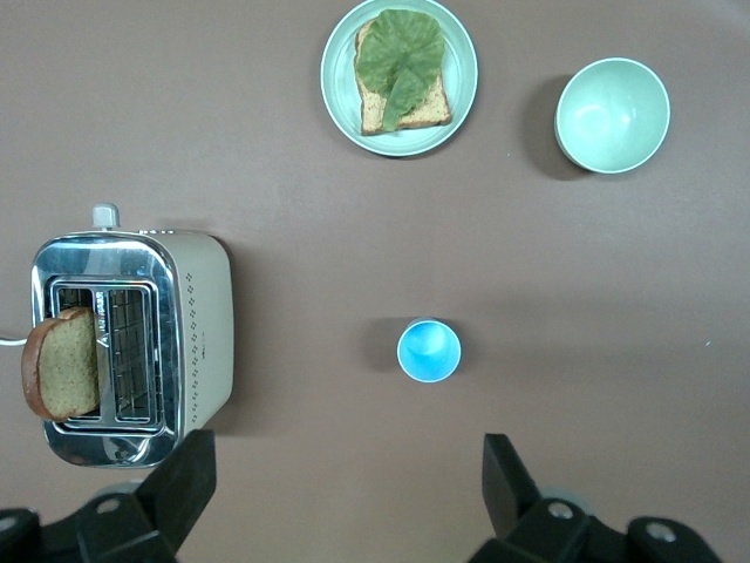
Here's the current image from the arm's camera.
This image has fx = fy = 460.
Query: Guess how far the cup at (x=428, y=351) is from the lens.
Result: 62.2 centimeters or so.
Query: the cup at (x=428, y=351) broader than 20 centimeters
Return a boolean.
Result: False
